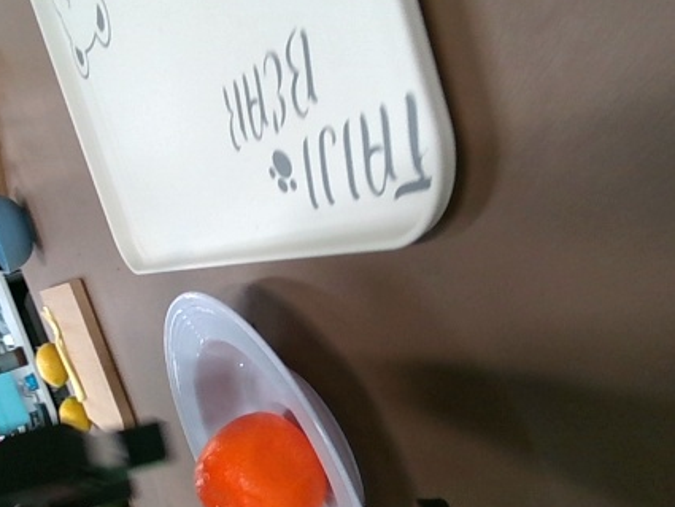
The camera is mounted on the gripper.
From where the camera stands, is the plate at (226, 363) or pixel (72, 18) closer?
The plate at (226, 363).
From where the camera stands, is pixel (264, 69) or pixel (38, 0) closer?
Pixel (264, 69).
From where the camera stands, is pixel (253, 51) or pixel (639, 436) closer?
Pixel (639, 436).
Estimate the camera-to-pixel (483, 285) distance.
20.4 centimeters.
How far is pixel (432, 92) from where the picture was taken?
18.4 centimeters.
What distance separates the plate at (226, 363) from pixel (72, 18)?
27.7 centimeters.
